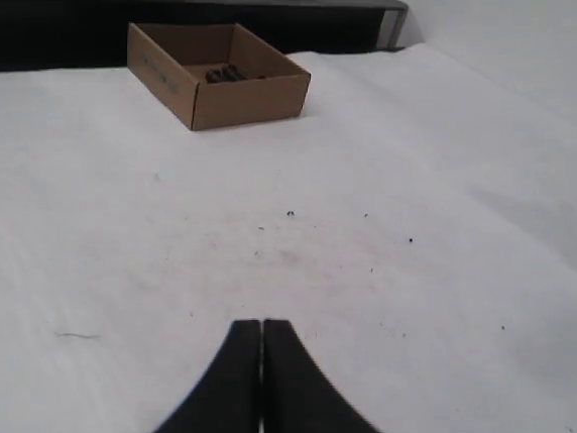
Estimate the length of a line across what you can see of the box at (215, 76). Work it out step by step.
Actual size ≈ 19.3 cm
Endpoints: (136, 76), (309, 78)
Size in the image = √((309 − 136)² + (78 − 76)²) = 173 px
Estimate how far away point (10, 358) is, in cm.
26.4
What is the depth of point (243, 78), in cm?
59.0
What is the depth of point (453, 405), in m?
0.30
